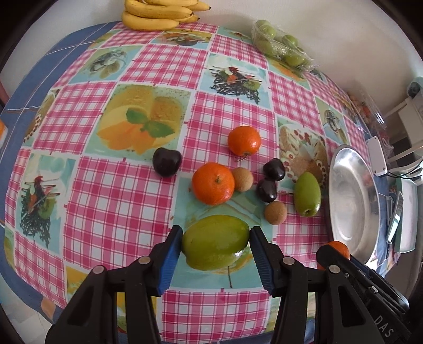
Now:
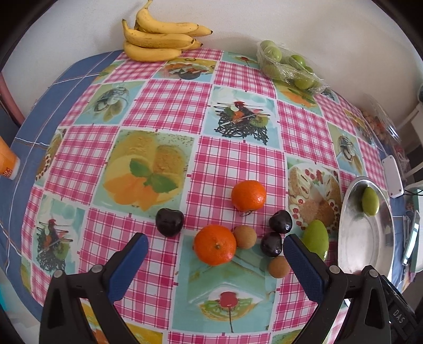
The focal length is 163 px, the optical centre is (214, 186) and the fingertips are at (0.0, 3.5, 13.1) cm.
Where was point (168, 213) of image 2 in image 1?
[166, 152]
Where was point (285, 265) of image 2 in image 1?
[283, 209]
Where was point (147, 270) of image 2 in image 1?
[140, 216]
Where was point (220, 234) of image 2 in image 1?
[219, 169]
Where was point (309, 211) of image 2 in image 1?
[299, 166]
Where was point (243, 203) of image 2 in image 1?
[240, 144]
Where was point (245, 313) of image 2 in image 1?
[243, 265]
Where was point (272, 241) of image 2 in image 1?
[267, 186]
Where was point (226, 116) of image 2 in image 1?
[221, 78]
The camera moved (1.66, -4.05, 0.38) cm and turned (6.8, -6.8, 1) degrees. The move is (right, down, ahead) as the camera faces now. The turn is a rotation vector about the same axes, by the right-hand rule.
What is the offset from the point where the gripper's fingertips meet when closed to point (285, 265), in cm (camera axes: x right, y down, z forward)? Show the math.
In image 1: (283, 209)
Lens distortion: too large to triangulate
Estimated depth: about 14.3 cm
Right of the camera: about 7.4 cm
Down from the camera: about 8.2 cm
From the fingertips = (right, down, depth) - fingertips = (7.4, 8.2, 14.3) - (0.0, 3.5, 13.1) = (7.4, 4.7, 1.2) cm
Between the fingers? no
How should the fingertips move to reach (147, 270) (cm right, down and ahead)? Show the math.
In image 1: (140, 216)
Lens distortion: too large to triangulate
Estimated depth: about 14.5 cm
Right of the camera: about -7.0 cm
Down from the camera: about 8.8 cm
From the fingertips = (right, down, depth) - fingertips = (-7.0, 8.8, 14.5) - (0.0, 3.5, 13.1) = (-7.0, 5.3, 1.4) cm
Between the fingers? no
